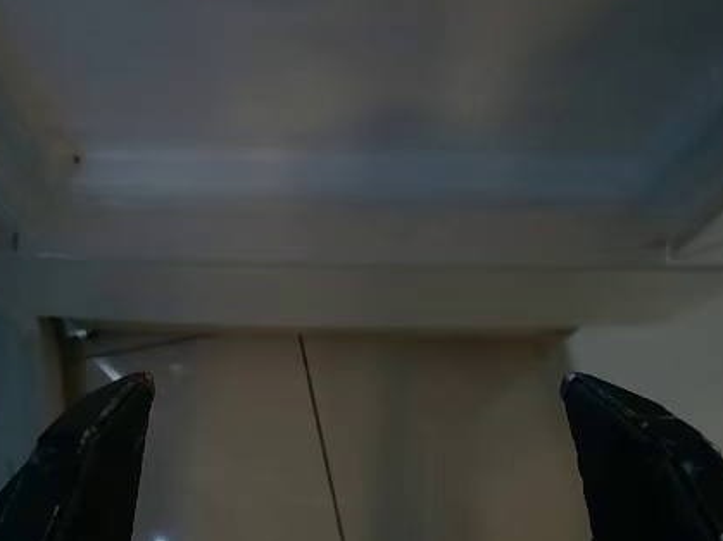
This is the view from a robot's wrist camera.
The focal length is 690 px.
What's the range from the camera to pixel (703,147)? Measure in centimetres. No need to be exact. Looking through the camera, pixel (703,147) is about 40 centimetres away.
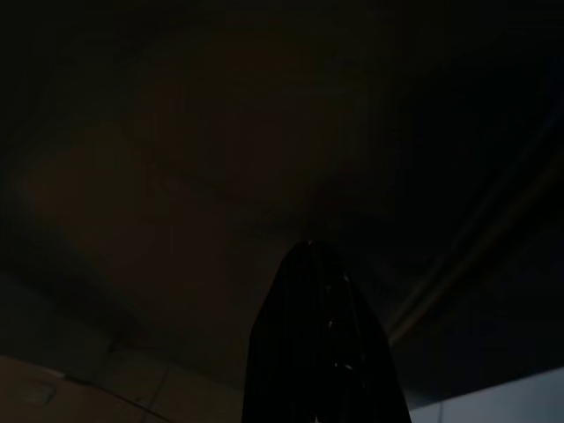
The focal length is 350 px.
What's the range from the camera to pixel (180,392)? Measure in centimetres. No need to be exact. Looking through the camera, pixel (180,392) is about 82 centimetres away.
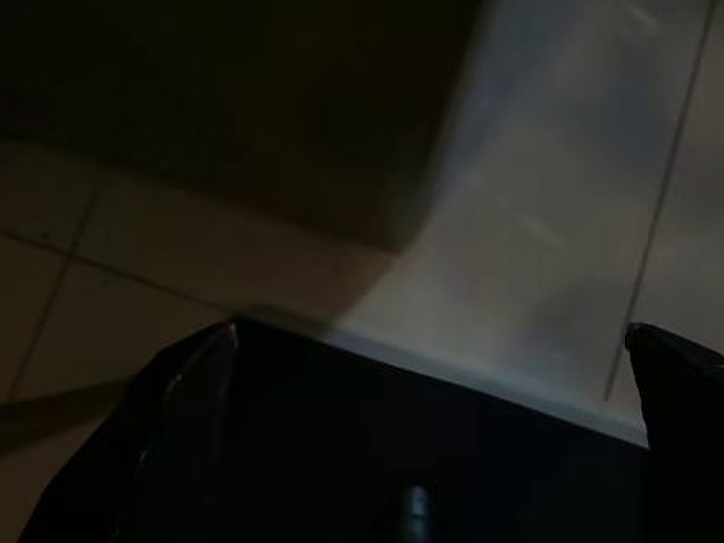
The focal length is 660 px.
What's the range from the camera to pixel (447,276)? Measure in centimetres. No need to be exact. Looking through the camera, pixel (447,276) is about 68 centimetres away.
